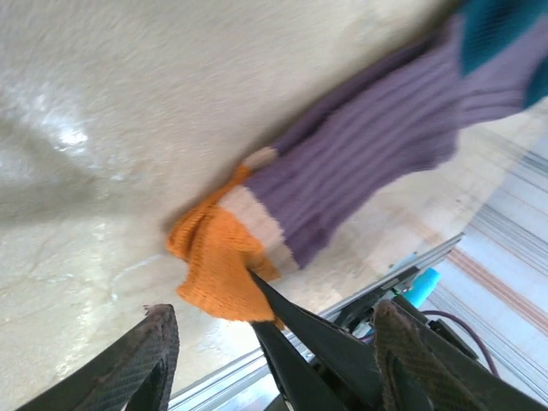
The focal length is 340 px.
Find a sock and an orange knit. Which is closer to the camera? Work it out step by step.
Sock: pixel (387, 126), depth: about 15.7 cm
Orange knit: pixel (210, 239), depth: about 12.5 cm
Compare the depths: 12.5 < 15.7
Answer: orange knit
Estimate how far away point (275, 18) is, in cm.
9.6
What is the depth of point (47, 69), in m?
0.070
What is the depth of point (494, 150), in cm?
37.7
